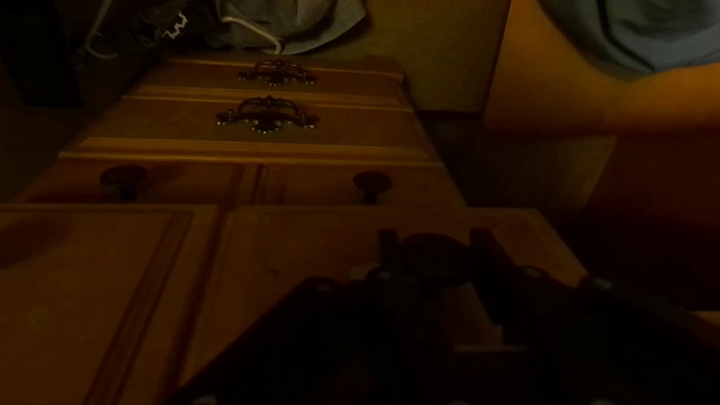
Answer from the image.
Query: what is distance of the round dark knob at x=435, y=260 to the camera
Result: 6.2 inches.
